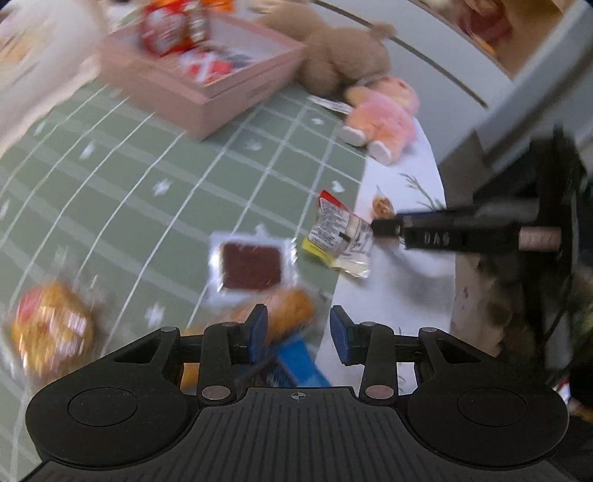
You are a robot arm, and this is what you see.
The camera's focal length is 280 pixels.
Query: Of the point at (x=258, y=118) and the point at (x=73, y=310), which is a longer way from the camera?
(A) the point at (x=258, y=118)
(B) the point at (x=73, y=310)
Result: (A)
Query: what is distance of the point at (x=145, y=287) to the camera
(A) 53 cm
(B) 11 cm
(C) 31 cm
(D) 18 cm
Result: (D)
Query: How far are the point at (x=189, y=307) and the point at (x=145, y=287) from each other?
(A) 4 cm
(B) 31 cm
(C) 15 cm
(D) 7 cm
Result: (A)
